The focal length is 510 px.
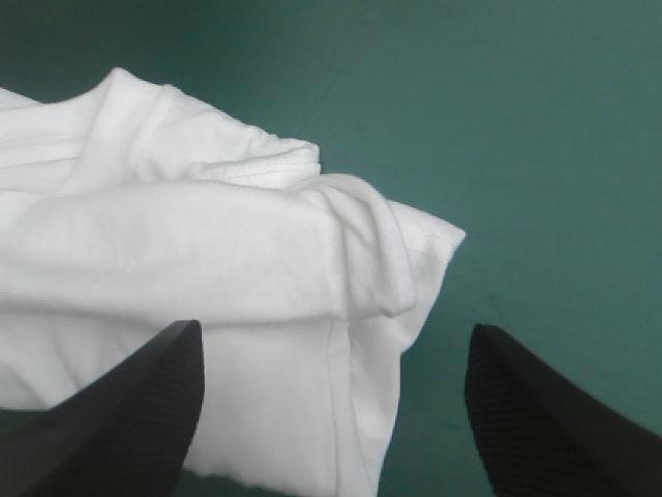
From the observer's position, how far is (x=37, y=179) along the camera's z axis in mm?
207

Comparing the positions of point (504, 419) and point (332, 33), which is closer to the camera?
point (504, 419)

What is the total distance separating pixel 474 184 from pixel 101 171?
0.150m

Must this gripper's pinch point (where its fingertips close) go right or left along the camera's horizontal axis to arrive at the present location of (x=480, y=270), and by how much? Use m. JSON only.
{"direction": "right", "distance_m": 0.059}

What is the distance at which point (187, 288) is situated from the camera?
0.566ft

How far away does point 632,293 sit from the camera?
20.6cm

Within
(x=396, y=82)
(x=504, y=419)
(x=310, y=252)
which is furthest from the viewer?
(x=396, y=82)

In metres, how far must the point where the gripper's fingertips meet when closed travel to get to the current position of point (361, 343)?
0.082

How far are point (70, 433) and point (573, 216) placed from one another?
19.3 cm

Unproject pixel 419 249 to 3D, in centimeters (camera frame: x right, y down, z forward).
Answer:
(3.5, 1.0, 20.0)

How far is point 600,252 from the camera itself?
0.677 ft

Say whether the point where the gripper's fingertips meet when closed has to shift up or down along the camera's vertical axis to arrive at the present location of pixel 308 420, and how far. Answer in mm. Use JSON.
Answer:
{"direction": "down", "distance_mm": 39}

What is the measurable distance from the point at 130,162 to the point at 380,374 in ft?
0.426

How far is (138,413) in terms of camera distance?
0.086 metres

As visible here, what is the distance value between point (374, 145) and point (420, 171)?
0.021 metres

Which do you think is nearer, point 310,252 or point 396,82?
point 310,252

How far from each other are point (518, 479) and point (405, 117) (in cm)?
14.7

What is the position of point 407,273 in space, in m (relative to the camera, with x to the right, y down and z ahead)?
(0.024, 0.016, 0.162)

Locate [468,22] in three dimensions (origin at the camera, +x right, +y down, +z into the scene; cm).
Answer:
(5.6, -8.2, 21.0)

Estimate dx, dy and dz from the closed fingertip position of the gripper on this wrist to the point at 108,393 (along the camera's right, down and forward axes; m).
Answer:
(-0.038, -0.004, -0.037)

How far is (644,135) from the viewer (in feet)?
0.680

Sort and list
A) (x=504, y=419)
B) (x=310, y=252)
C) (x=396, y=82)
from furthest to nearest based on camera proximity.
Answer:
(x=396, y=82) → (x=310, y=252) → (x=504, y=419)

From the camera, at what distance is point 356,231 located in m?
0.169

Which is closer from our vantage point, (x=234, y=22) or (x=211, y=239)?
(x=211, y=239)

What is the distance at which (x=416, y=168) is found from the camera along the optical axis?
0.685 feet

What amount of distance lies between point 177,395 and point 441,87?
0.520ft

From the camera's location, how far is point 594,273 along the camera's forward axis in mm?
206
